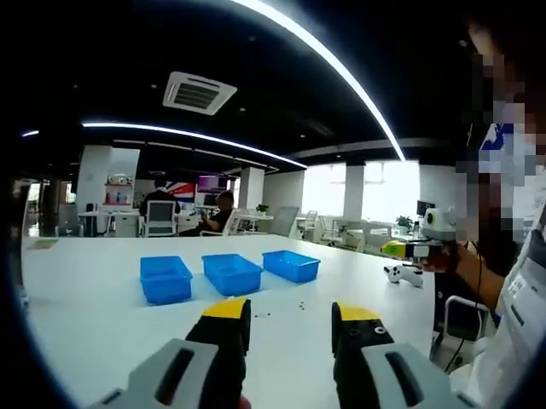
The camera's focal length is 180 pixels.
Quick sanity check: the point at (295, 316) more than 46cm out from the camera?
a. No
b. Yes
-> a
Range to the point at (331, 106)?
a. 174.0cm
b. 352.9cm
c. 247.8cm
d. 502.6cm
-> c
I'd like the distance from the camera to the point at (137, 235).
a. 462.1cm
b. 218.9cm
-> b
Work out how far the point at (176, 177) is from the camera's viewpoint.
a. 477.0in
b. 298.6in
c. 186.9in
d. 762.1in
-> c
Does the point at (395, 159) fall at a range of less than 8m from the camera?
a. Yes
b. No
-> a
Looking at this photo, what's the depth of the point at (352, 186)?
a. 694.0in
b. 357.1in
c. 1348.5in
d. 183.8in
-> d
